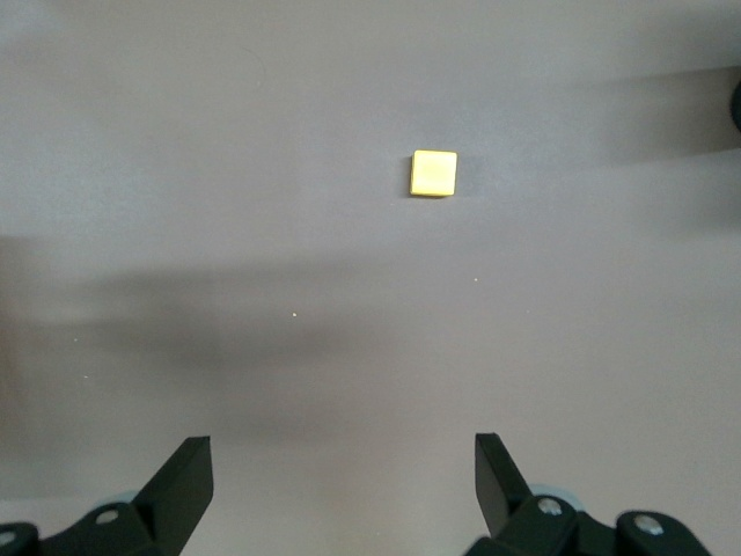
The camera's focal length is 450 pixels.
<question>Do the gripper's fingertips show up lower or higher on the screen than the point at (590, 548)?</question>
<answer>Higher</answer>
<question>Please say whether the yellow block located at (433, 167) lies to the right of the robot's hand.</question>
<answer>Yep</answer>
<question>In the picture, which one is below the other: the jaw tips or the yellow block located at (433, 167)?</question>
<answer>The jaw tips</answer>
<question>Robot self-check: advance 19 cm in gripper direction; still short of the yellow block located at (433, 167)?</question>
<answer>Yep</answer>
